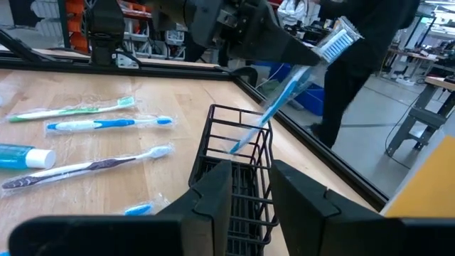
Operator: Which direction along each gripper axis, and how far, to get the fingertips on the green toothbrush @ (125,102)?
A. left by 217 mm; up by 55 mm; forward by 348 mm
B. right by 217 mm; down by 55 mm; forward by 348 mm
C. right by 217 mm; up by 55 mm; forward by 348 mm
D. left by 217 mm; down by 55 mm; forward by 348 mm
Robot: D
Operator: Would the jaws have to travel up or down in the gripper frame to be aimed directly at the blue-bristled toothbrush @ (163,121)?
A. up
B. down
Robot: B
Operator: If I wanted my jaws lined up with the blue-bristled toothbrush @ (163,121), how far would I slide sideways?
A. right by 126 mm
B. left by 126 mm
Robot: B
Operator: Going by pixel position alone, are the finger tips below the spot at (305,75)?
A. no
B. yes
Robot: B
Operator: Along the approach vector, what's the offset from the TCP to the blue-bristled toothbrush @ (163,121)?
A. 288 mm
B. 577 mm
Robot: A
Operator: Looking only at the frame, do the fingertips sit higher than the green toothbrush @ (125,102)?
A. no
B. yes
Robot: A
